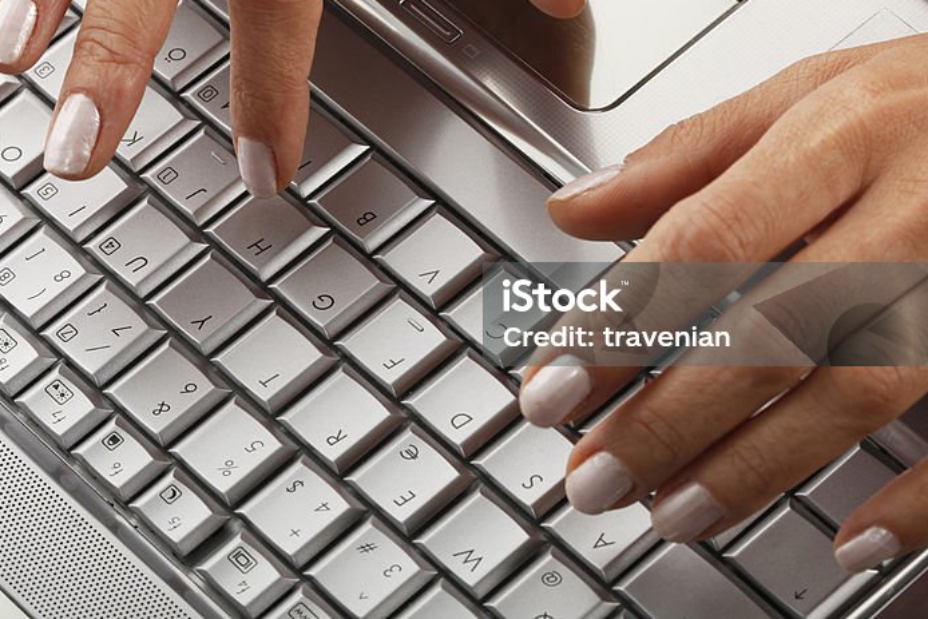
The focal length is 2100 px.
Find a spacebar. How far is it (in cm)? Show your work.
Position in the image: (443, 146)
Edge pixels: (318, 42), (603, 261)
Span in the image = sqrt((603 - 318)^2 + (261 - 42)^2) = 359 px
Physical span ≈ 7.6 cm
Depth = focal length * physical span / span in the image = 2100 * 7.6 / 359 = 44.5 cm
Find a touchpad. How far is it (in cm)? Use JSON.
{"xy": [552, 47], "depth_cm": 45.3}
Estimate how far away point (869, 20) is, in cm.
44.8
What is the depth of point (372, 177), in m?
0.439
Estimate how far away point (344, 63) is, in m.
0.453
